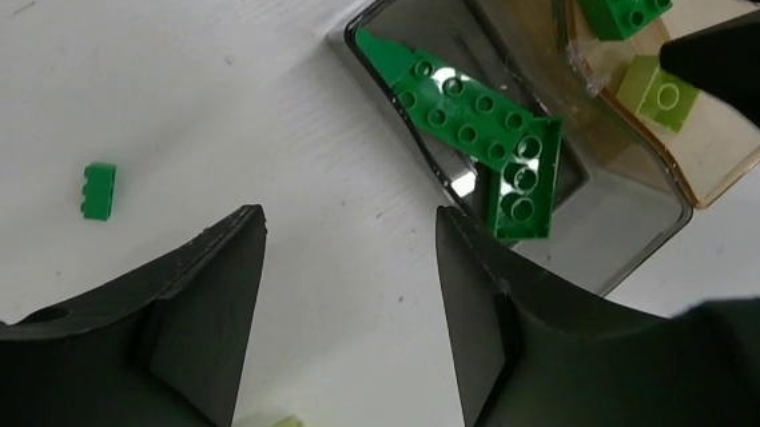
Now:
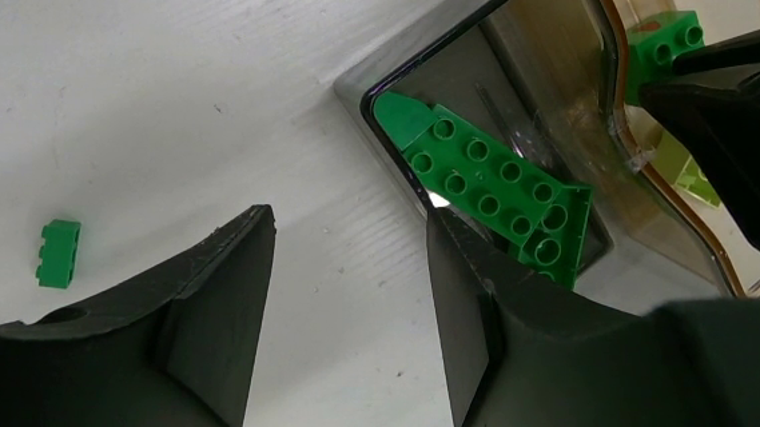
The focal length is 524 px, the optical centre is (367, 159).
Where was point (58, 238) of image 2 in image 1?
[97, 177]
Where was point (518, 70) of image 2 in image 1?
[489, 18]
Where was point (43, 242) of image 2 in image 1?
[85, 181]
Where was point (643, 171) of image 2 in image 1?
[601, 96]
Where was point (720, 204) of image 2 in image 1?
[681, 131]
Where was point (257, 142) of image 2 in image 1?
[263, 89]
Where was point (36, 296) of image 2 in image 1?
[82, 227]
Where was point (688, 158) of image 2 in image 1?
[643, 86]
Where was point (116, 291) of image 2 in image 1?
on the gripper
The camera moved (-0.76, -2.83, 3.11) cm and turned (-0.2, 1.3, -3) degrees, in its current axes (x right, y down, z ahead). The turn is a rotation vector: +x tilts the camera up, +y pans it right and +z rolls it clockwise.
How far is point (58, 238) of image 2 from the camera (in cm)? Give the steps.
In image 1: (97, 177)
Lens distortion: small
With the camera's turn undone = (97, 177) rotated by (0.2, -1.3, 3) degrees = (81, 161)
Disparity in y = 161 - 238 = -77 px
Pixels from centre = 161 - 159 = 2 px
Depth = (focal length × move down - pixels from centre × move ahead) / disparity = (524 × (-2.83) - 2 × 3.11) / (-77) = (-1482.92 - 6.22) / (-77) = -1489.14 / (-77) = 19.3 cm
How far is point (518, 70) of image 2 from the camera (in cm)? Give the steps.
In image 1: (489, 18)
Lens distortion: small
With the camera's turn undone = (489, 18) rotated by (0.2, -1.3, 3) degrees = (484, 23)
Disparity in y = 23 - 70 = -47 px
Pixels from centre = 23 - 159 = -136 px
Depth = (focal length × move down - pixels from centre × move ahead) / disparity = (524 × (-2.83) - (-136) × 3.11) / (-47) = (-1482.92 - (-422.96)) / (-47) = -1059.96 / (-47) = 22.6 cm
